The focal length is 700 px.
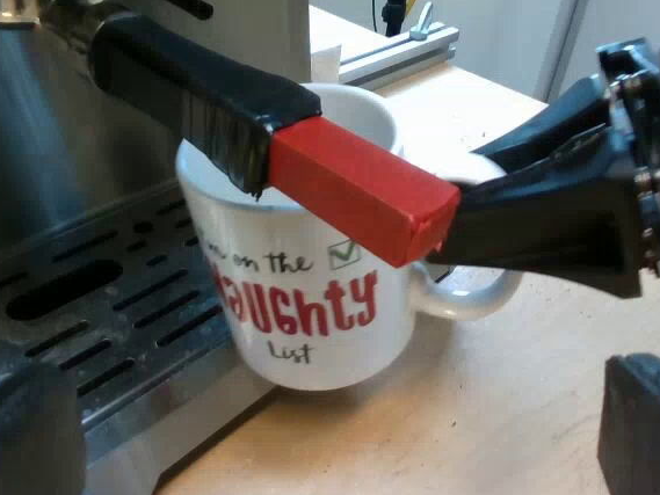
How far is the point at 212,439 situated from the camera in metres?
0.330

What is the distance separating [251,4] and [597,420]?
11.31 inches

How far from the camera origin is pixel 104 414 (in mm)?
268

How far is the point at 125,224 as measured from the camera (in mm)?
363

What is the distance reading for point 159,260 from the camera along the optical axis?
347mm

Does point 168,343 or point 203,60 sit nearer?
point 203,60

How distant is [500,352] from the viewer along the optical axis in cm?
40.0

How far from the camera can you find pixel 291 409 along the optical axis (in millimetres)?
349

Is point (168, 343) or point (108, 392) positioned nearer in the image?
point (108, 392)

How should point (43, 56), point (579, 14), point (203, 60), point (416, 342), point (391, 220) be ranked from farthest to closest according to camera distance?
point (579, 14) > point (416, 342) > point (43, 56) > point (203, 60) > point (391, 220)

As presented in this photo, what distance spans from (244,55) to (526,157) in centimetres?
20.2

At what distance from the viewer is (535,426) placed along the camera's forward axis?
360mm

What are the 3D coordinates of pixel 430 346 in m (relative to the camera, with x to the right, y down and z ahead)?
(0.057, 0.056, 0.398)

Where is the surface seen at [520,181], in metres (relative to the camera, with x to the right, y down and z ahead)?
(0.061, -0.021, 0.227)

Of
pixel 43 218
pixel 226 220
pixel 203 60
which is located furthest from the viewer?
pixel 43 218

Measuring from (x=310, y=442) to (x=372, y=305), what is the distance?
0.342 ft

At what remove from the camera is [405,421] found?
35.2 cm

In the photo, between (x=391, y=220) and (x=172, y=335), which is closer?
(x=391, y=220)

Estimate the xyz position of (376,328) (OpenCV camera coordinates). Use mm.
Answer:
(18, 32, 274)

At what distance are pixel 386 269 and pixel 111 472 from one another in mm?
128

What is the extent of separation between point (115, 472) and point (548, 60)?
50.29 inches

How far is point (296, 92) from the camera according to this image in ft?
0.614
